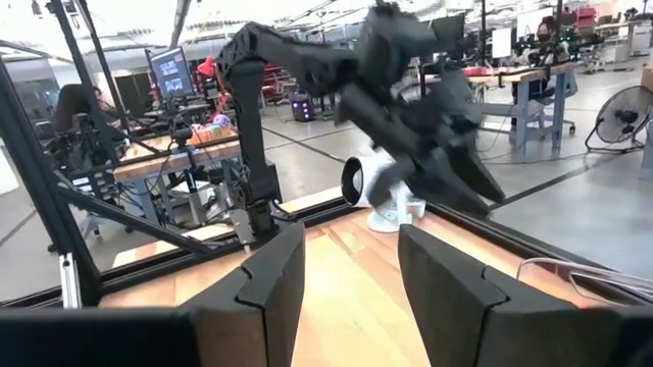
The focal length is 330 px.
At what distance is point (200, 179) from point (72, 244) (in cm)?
276.6

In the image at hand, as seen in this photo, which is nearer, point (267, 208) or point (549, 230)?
point (267, 208)

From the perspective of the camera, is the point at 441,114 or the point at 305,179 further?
the point at 305,179

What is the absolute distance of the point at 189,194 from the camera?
3.006 meters

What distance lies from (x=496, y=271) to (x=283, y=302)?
0.047 m

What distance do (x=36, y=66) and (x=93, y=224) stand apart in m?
2.612

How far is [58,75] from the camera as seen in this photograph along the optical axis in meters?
4.180

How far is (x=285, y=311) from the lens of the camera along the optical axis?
0.245ft

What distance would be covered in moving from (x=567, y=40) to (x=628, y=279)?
3.576 meters

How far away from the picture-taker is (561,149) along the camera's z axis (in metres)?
3.301

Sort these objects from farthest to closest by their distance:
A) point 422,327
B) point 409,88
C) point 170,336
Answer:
point 409,88 > point 422,327 > point 170,336

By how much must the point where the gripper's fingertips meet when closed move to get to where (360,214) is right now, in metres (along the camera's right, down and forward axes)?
(0.077, 0.065, 0.706)

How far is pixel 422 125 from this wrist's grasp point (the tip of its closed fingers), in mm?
279

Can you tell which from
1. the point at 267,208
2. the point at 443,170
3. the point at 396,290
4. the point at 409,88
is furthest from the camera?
the point at 267,208

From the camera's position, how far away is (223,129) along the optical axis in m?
2.133

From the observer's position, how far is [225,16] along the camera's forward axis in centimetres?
500.6

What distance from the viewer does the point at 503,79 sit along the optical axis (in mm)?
2962

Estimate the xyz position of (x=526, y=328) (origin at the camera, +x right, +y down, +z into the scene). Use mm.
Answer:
(31, 23, 51)

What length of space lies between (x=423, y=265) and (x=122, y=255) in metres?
0.893

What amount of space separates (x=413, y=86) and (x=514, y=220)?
2215mm

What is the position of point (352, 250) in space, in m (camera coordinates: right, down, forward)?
(0.056, 0.141, 0.674)

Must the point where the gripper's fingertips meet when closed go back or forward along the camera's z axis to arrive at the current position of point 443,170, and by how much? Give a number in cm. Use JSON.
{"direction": "forward", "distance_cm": 23.8}

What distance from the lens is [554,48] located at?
299.5cm

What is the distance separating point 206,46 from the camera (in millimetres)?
5074

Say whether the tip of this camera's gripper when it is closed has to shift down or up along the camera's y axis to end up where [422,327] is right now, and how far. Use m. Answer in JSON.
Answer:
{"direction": "down", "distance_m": 0.021}

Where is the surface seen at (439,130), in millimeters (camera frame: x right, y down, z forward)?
(122, -53, 355)

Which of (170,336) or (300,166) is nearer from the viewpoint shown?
(170,336)
